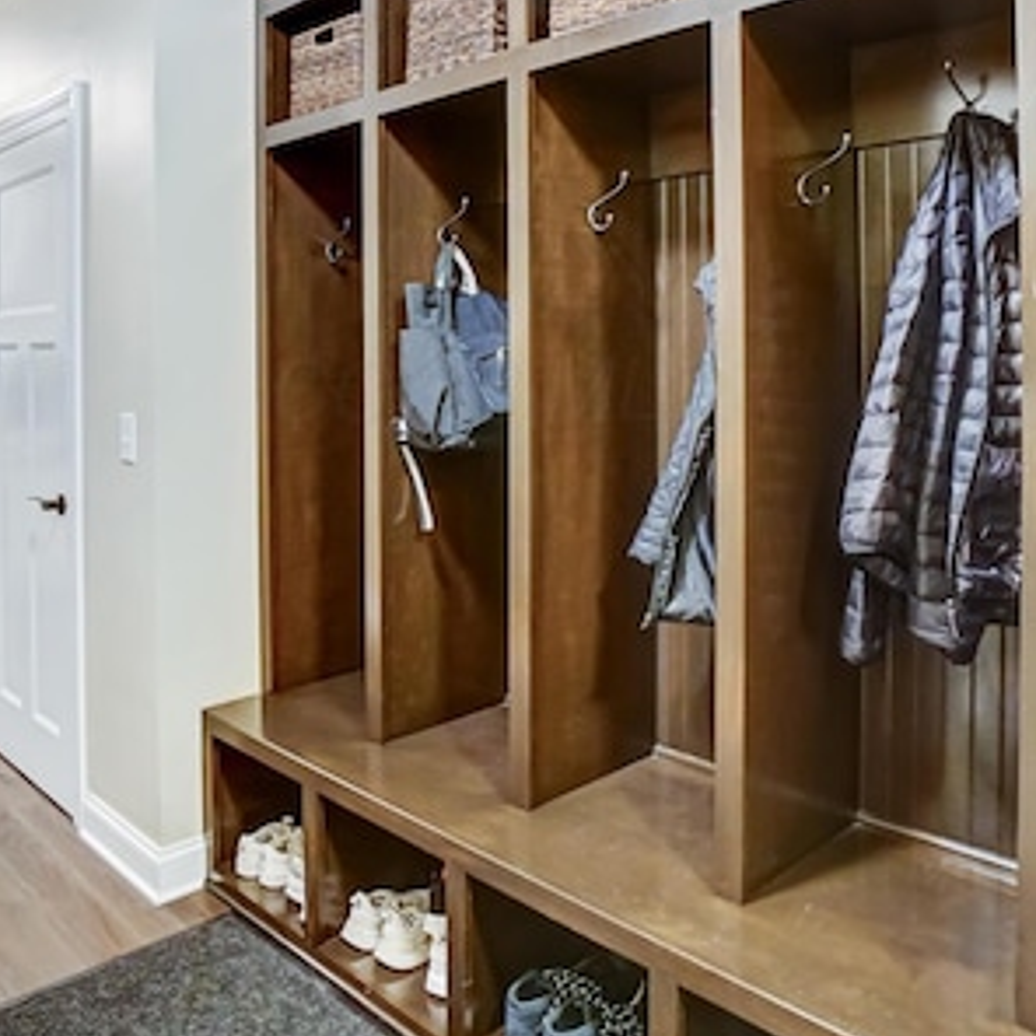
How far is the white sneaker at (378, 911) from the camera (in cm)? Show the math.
Opposite edges: (347, 946), (423, 888)
Physical span across the view ≈ 20.3 cm
Apparent span = √((423 - 347)² + (946 - 888)²) = 96 px
Focal length ≈ 1060 px
Depth = focal length × physical span / apparent span = 1060 × 20.3 / 96 = 224.1 cm
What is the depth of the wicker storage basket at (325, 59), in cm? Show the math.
Opposite edges: (360, 15), (290, 116)
Physical span across the view ≈ 30.4 cm
Apparent span = √((360 - 290)² + (116 - 15)²) = 123 px
Depth = focal length × physical span / apparent span = 1060 × 30.4 / 123 = 262.0 cm
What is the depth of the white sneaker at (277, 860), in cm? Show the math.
Opposite edges: (288, 819), (282, 893)
Physical span across the view ≈ 17.8 cm
Apparent span = √((288 - 282)² + (893 - 819)²) = 74 px
Depth = focal length × physical span / apparent span = 1060 × 17.8 / 74 = 255.0 cm
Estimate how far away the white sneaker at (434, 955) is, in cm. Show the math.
Opposite edges: (436, 909), (436, 1000)
Physical span across the view ≈ 17.8 cm
Apparent span = 1000 - 909 = 91 px
Depth = focal length × physical span / apparent span = 1060 × 17.8 / 91 = 207.3 cm
